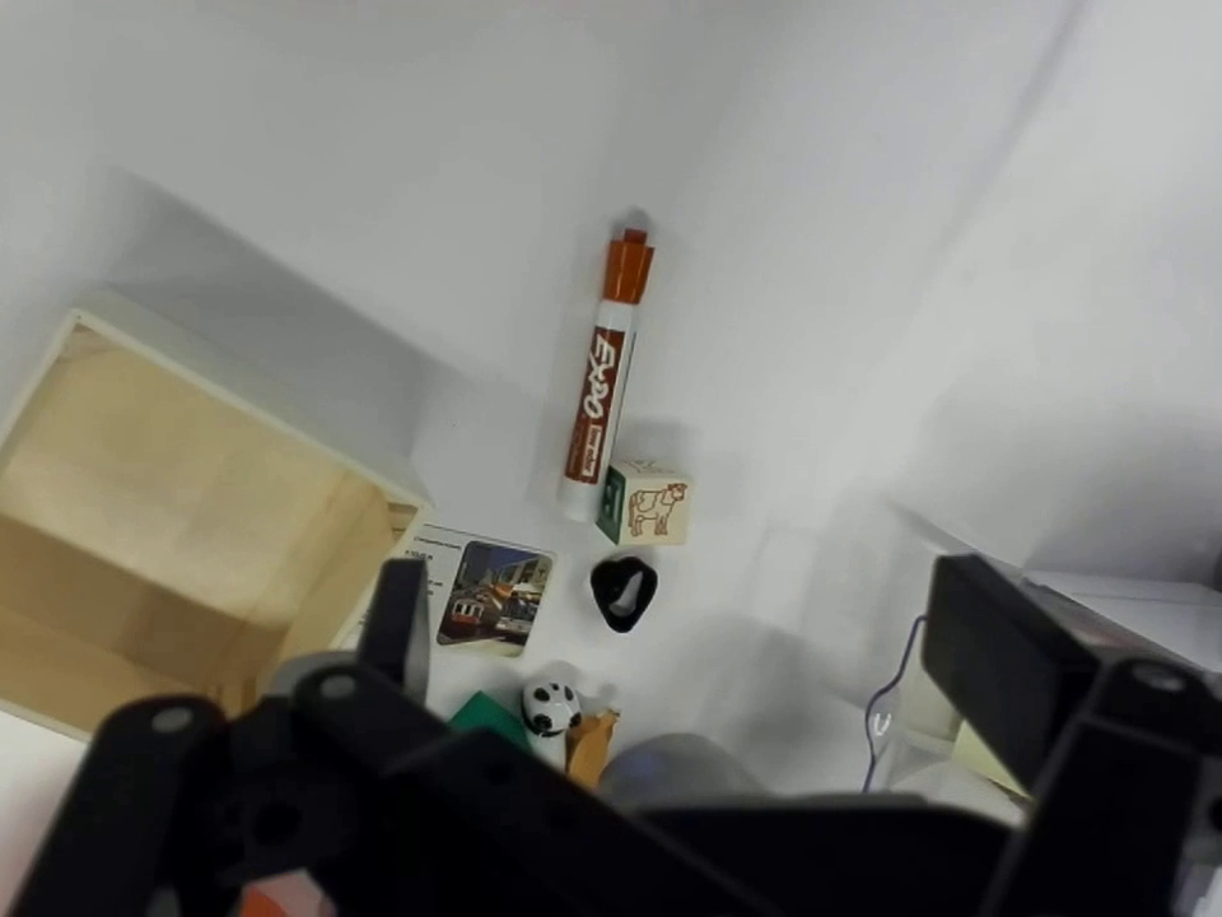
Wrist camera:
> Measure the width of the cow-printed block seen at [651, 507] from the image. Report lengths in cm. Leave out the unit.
3.6
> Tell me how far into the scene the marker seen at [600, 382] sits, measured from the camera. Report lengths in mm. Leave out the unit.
377
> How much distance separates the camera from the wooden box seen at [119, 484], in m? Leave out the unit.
0.357
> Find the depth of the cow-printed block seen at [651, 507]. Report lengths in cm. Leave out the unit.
38.6
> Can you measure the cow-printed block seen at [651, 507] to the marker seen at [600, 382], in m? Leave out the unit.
0.056
